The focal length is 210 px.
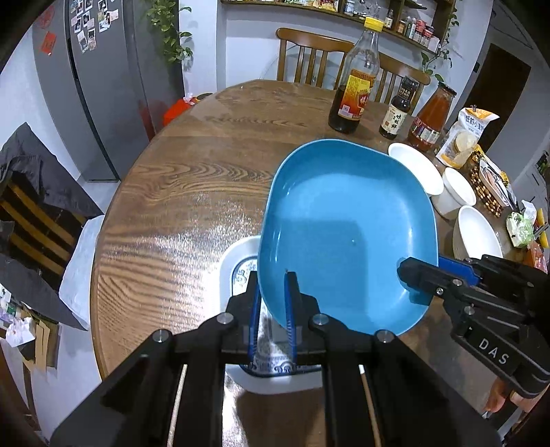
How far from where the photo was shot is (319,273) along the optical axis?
131 millimetres

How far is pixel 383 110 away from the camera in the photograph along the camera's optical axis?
0.503 metres

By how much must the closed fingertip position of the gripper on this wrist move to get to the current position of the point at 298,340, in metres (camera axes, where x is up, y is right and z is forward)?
(-0.007, 0.008, -0.063)

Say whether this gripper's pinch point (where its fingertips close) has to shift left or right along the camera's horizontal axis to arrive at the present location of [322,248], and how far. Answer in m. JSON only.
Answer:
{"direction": "right", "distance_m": 0.031}

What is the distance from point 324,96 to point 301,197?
49.6 centimetres

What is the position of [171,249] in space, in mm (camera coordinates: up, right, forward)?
(-28, -118, 217)

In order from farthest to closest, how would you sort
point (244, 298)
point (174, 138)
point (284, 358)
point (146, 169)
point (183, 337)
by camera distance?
point (174, 138) > point (146, 169) > point (284, 358) > point (244, 298) > point (183, 337)

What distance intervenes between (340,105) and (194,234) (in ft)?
1.100

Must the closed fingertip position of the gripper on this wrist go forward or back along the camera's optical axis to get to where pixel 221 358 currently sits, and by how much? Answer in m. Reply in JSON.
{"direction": "back", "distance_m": 0.072}

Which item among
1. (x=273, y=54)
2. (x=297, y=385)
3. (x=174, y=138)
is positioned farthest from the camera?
(x=273, y=54)

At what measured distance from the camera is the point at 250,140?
33.5cm

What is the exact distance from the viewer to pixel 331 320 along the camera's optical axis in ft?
0.244

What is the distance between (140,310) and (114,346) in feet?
0.189

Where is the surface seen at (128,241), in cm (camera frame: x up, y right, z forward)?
(-2.1, -18.2, 21.4)

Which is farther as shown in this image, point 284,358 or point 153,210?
point 153,210

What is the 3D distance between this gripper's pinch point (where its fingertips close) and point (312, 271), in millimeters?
24

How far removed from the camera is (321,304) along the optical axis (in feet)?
0.410

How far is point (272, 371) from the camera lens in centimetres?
15.5

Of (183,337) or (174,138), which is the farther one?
(174,138)

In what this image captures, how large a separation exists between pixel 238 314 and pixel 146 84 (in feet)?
3.926

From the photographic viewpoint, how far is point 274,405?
0.465 ft

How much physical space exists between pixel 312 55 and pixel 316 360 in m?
1.309

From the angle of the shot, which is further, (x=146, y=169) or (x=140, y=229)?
(x=146, y=169)

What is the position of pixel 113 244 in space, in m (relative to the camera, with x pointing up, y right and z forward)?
(-0.025, -0.205, 0.208)

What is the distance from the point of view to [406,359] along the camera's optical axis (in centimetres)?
4.9

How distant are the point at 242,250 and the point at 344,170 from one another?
12.0cm

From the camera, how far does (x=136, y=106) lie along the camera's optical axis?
0.758 m
